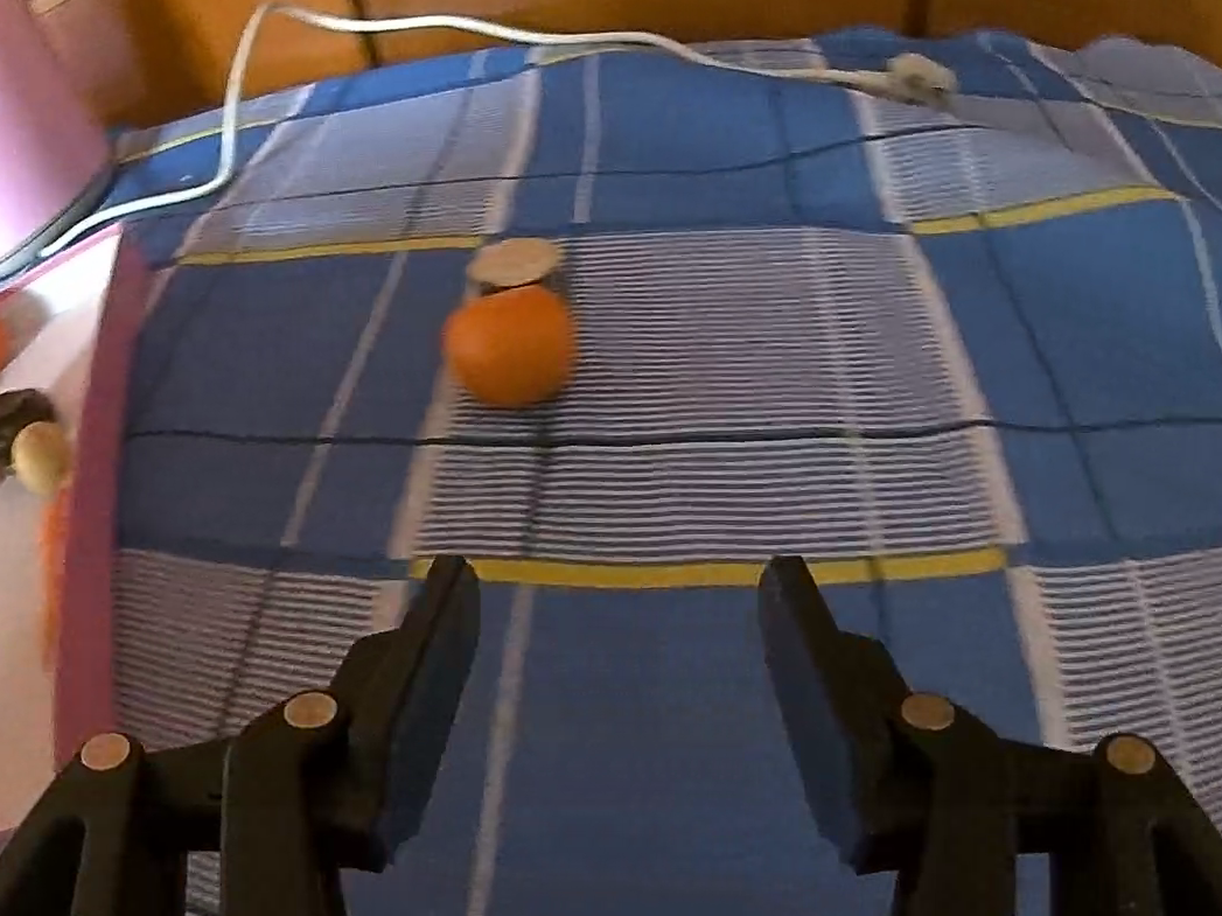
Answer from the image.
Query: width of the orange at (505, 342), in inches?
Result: 1.6
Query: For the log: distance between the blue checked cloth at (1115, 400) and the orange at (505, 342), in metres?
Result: 0.206
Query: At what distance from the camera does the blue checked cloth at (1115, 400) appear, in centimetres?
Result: 20.5
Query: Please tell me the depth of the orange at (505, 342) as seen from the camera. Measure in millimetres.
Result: 213
